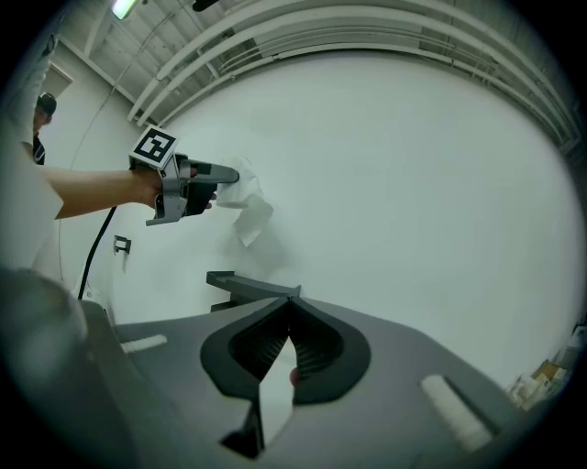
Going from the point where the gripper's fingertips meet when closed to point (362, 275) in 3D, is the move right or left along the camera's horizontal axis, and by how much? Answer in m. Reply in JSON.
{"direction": "right", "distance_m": 0.156}

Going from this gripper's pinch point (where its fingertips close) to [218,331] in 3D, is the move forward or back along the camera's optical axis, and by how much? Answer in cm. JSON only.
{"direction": "back", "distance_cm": 5.1}

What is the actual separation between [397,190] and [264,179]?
0.34 meters

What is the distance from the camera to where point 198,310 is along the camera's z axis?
0.36 metres

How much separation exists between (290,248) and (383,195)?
0.25 meters

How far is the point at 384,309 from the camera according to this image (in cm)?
24.4

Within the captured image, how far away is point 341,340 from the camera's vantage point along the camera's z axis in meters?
0.06

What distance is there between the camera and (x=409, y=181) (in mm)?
266

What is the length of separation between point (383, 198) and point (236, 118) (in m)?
0.66

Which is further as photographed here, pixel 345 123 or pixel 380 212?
pixel 345 123

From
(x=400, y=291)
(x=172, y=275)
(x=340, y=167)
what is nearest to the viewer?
(x=400, y=291)

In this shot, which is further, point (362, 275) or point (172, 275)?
point (172, 275)

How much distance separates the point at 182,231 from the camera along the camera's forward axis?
0.44 metres

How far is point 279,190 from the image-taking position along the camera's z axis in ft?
1.16

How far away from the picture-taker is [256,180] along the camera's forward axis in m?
0.26

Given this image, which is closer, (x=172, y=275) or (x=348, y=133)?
(x=348, y=133)

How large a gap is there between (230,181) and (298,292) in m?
0.27

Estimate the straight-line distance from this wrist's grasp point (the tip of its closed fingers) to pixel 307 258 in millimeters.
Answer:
203

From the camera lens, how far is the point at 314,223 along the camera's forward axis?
1.029 ft

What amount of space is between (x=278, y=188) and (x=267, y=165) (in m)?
0.09

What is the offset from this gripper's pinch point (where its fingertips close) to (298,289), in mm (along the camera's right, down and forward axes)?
(21, 76, 185)

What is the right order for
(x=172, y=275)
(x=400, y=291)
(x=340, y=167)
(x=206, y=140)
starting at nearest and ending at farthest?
(x=400, y=291), (x=340, y=167), (x=172, y=275), (x=206, y=140)

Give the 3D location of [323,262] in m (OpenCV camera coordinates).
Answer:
(0.068, 0.068, 0.295)

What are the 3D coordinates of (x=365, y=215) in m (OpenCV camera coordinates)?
(0.163, -0.035, 0.286)

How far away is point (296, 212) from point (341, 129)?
11.35 inches

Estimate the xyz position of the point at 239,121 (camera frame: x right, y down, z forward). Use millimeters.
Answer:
(-222, -470, 478)

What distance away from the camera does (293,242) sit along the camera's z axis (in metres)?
0.32
